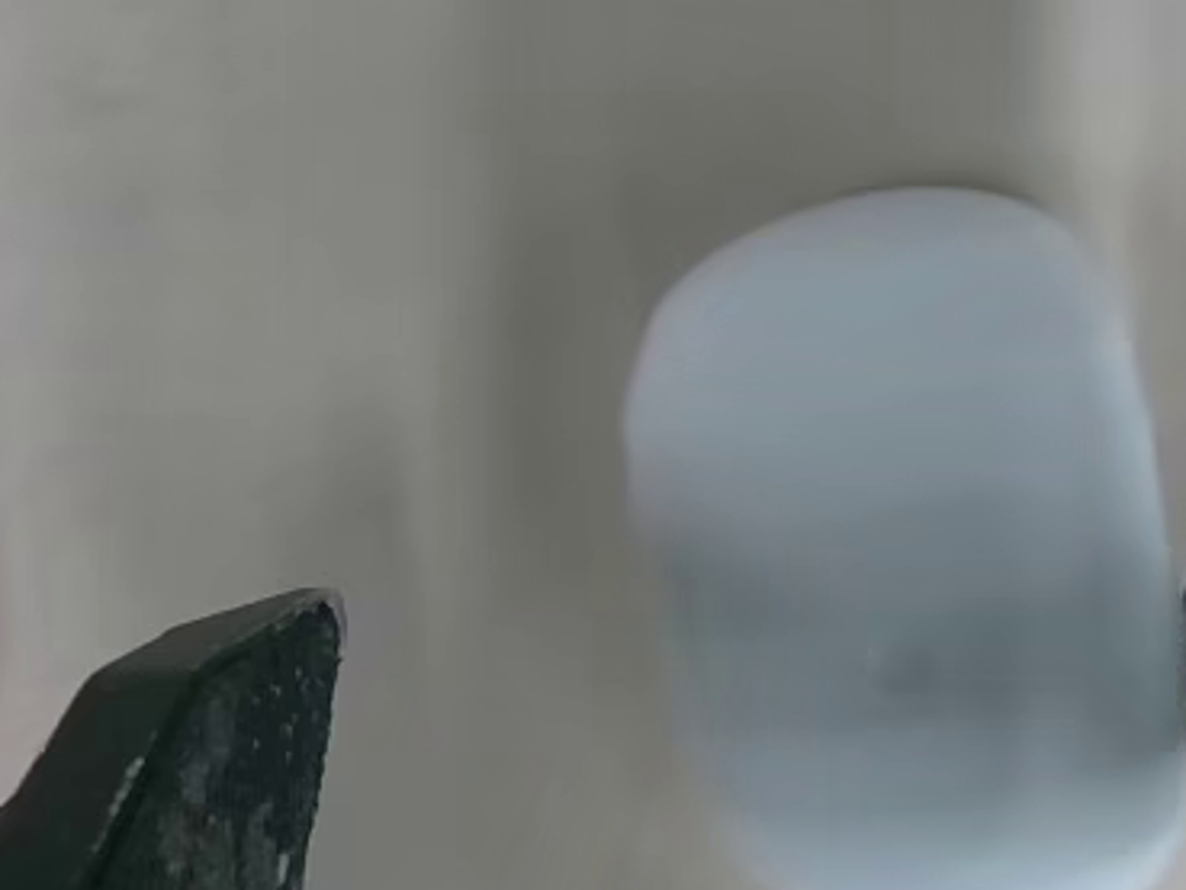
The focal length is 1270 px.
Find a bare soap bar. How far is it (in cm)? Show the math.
Pixel: (895, 493)
Endpoints: (662, 625), (1160, 526)
Size in the image = √((1160 - 662)² + (625 - 526)²) = 508 px
Actual size ≈ 4.4 cm
Depth = focal length × actual size / size in the image = 1270 × 4.4 / 508 = 11.0 cm
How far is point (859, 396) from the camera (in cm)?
10.6
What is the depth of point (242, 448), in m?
0.135
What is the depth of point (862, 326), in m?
0.107
